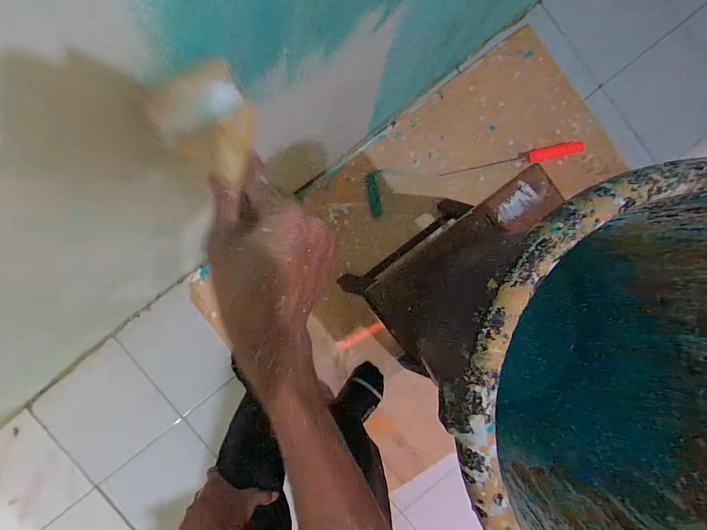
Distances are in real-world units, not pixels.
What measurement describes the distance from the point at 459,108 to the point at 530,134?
0.227 m

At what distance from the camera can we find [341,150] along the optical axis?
40.71 inches

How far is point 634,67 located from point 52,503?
6.718 feet

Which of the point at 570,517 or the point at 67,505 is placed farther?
the point at 67,505

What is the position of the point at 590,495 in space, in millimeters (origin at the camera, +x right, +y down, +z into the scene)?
(208, 203, 338)

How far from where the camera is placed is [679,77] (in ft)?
3.167

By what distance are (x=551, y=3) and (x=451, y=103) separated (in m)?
0.667

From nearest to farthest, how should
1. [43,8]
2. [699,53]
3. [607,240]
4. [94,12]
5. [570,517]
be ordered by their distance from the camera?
[43,8] → [94,12] → [570,517] → [607,240] → [699,53]

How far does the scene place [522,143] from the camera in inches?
44.08

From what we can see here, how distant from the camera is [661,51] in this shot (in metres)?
1.047

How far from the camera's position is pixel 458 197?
111.1 centimetres

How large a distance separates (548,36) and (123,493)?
198.6 cm

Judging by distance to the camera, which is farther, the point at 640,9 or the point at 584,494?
the point at 640,9

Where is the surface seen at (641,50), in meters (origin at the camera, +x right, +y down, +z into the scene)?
(0.820, -0.613, 1.098)

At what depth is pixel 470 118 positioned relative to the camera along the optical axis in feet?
3.600

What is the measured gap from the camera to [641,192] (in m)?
0.208

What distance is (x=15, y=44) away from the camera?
20.4 centimetres

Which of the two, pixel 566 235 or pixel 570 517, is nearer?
pixel 566 235

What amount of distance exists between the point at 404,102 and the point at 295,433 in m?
0.979

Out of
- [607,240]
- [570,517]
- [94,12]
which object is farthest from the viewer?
[607,240]

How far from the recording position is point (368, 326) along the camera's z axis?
109.2cm

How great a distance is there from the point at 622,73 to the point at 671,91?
19.3cm

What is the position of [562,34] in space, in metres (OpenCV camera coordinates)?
(0.707, -0.783, 1.305)
